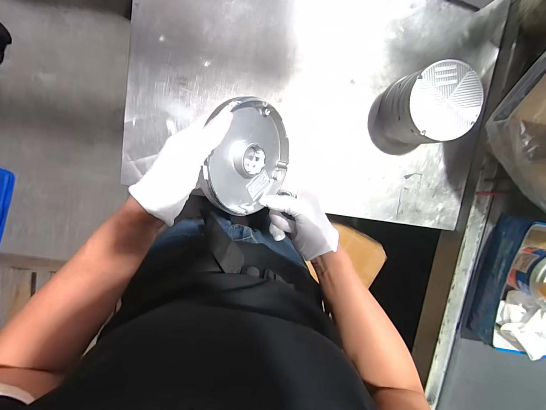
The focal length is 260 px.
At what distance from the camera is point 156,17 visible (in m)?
0.528

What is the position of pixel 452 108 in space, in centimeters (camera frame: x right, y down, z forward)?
(34.3, -18.4, 49.6)

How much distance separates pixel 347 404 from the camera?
0.623 ft

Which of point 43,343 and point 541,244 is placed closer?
point 43,343

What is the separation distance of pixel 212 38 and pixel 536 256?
33.96 inches

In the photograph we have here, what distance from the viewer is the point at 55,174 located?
1277 mm

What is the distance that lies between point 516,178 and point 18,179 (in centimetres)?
188.1

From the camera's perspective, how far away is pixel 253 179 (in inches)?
13.60

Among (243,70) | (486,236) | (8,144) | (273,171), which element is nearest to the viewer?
(273,171)

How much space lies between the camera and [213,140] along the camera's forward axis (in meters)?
0.256

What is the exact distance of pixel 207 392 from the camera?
6.88 inches

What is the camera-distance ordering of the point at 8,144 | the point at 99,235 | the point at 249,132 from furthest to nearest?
1. the point at 8,144
2. the point at 249,132
3. the point at 99,235

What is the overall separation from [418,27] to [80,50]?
1.470 metres

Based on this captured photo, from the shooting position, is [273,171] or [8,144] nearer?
[273,171]

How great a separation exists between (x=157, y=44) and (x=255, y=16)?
0.210m

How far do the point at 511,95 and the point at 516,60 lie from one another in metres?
0.137

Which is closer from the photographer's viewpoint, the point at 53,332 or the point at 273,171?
the point at 53,332

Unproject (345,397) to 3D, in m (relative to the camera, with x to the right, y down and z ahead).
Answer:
(0.054, 0.144, 0.194)

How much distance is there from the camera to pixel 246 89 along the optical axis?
22.17 inches

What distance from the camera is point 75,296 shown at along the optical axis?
9.85 inches

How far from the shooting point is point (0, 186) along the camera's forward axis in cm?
118.7

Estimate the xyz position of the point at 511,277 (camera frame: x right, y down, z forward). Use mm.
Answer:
(573, 172, 627)

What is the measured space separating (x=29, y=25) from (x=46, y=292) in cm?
157.0
